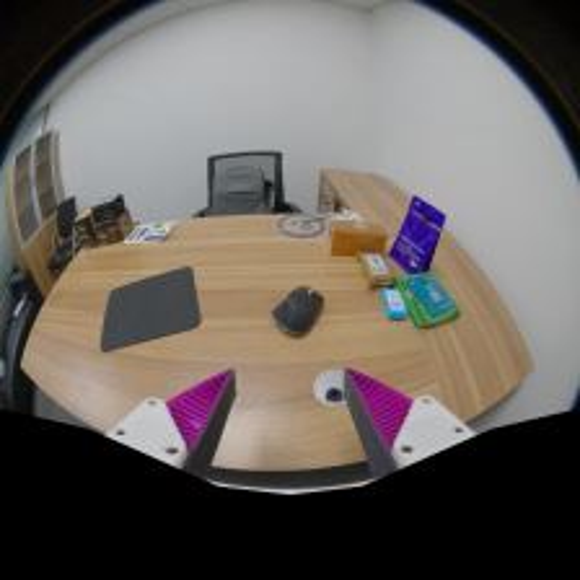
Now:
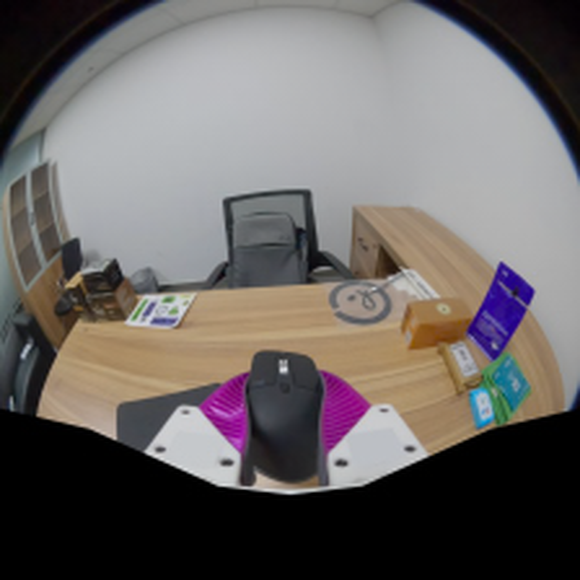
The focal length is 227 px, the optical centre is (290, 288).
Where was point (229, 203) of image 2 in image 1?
[212, 160]
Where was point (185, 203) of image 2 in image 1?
[174, 163]
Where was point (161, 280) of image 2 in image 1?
hidden
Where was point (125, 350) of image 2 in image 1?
[121, 258]
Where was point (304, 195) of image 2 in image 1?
[276, 156]
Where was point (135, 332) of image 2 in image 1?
[130, 247]
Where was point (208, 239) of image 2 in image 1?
[192, 195]
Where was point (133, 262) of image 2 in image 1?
hidden
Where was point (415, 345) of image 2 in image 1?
[336, 252]
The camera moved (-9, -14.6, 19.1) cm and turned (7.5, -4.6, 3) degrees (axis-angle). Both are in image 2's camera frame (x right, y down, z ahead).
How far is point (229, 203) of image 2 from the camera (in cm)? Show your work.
Match in image 1: (212, 160)
Lens distortion: too large to triangulate
Depth: about 100.7 cm
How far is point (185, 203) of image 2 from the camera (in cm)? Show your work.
Match in image 1: (174, 163)
Lens distortion: too large to triangulate
Depth: about 151.7 cm
